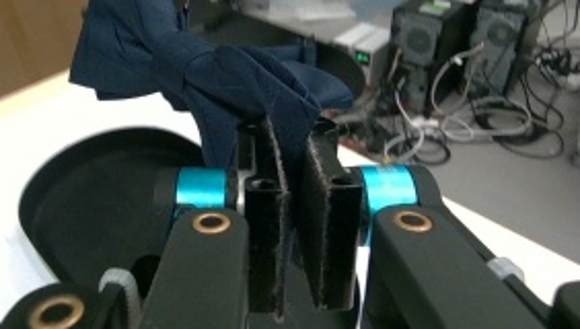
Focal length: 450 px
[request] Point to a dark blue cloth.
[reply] (198, 79)
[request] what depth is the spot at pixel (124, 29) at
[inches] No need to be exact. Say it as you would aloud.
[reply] Six inches.
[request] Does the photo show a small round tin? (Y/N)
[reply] N.
